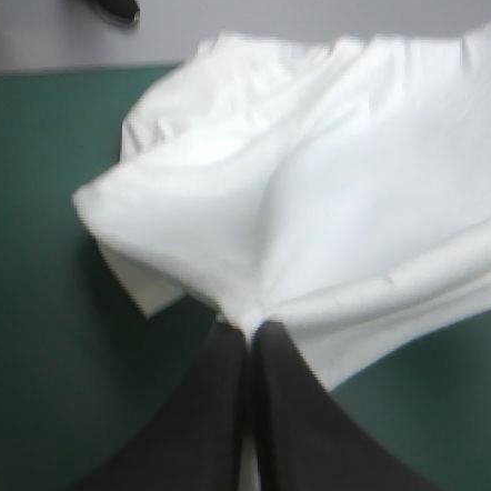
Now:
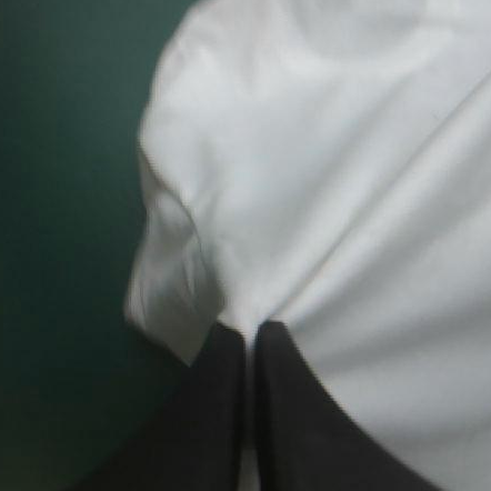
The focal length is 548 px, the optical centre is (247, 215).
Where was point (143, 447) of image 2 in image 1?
on the gripper
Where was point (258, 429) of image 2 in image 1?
on the gripper
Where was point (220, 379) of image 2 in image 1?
on the gripper
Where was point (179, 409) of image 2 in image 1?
on the gripper
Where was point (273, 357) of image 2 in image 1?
on the gripper
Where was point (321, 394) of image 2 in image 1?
on the gripper
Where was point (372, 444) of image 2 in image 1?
on the gripper
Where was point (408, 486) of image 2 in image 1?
on the gripper
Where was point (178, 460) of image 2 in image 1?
on the gripper
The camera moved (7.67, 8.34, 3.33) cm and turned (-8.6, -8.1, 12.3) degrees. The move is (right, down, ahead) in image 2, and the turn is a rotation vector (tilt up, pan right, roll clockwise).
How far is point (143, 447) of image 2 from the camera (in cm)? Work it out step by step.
Same point in image 1: it moves with the camera, so can't triangulate
Estimated depth ≈ 7.2 cm
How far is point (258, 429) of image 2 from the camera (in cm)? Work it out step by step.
Same point in image 1: it moves with the camera, so can't triangulate
Estimated depth ≈ 10.4 cm
